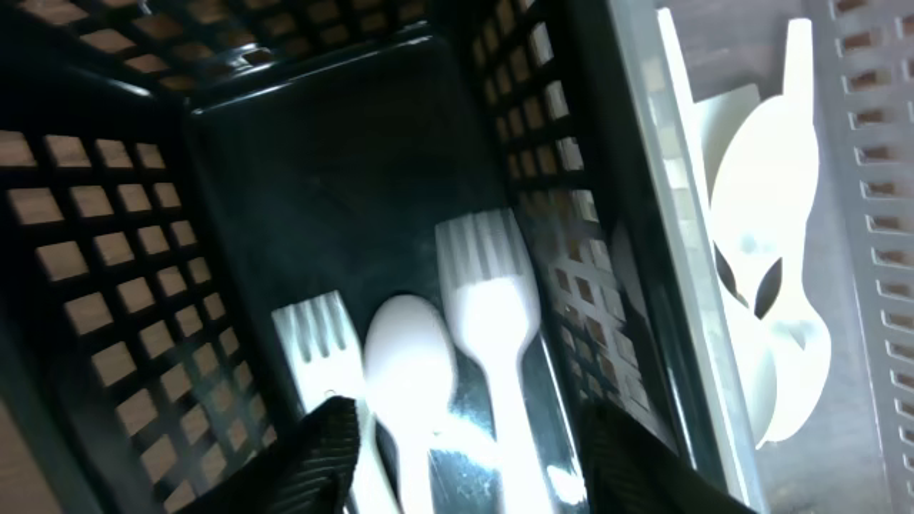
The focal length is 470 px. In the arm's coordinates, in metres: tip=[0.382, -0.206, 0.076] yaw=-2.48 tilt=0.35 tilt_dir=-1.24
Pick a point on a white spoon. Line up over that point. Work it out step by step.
White spoon: at (407, 344)
Going straight down, the gripper lands at: (433, 326)
Offset right in the picture ~ -0.010 m
Offset up in the picture ~ -0.006 m
Picture right, in the arm's axes = (cos(yaw), sin(yaw)) = (cos(-2.48), sin(-2.48)) = (-0.789, -0.614)
Picture up, in the arm's axes = (-sin(yaw), cos(yaw)) = (0.614, -0.789)
Move = offset right * picture right + offset up * picture up = -0.010 * (-0.789, -0.614) + (-0.006) * (0.614, -0.789) = (0.004, 0.011) m
Target = tip + move = (0.382, -0.206) + (0.004, 0.011) = (0.386, -0.195) m
Length of the move = sqrt(0.004**2 + 0.011**2) = 0.012 m
Lined up before moving (within 0.02 m)? 0.012 < 0.02, so yes
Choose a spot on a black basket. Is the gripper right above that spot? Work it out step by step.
Black basket: at (249, 140)
Going straight down, the gripper lands at: (433, 326)
Offset right in the picture ~ -0.064 m
Offset up in the picture ~ 0.065 m
Picture right, in the arm's axes = (cos(yaw), sin(yaw)) = (cos(-2.48), sin(-2.48)) = (-0.789, -0.614)
Picture up, in the arm's axes = (-sin(yaw), cos(yaw)) = (0.614, -0.789)
Move = offset right * picture right + offset up * picture up = -0.064 * (-0.789, -0.614) + 0.065 * (0.614, -0.789) = (0.090, -0.012) m
Target = tip + move = (0.382, -0.206) + (0.090, -0.012) = (0.472, -0.218) m
Length of the move = sqrt(0.090**2 + (-0.012)**2) = 0.091 m
Lined up (within 0.02 m)? 0.091 >= 0.02, so no
